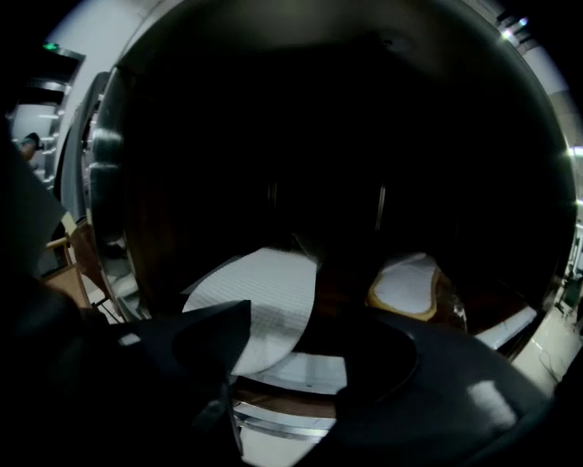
Work out how far the spot at column 393, row 309 is from the camera's viewpoint. Tell me briefly.
Roughly 106mm from the viewpoint.

Is the spot at column 416, row 270 more than 360mm from where the picture was taken?
no

Which one is less deep in the scene, the spot at column 408, row 280 or the spot at column 380, row 216? Tell me briefly.
the spot at column 408, row 280

